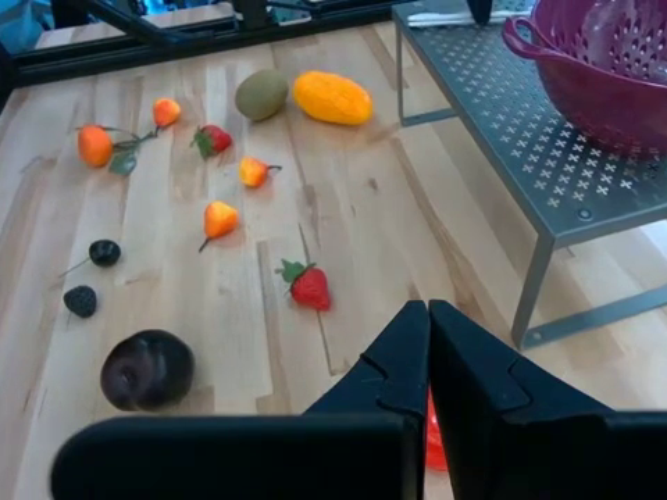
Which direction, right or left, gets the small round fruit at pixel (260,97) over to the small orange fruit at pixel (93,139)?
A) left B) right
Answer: A
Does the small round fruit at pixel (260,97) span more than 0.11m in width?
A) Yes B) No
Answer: B
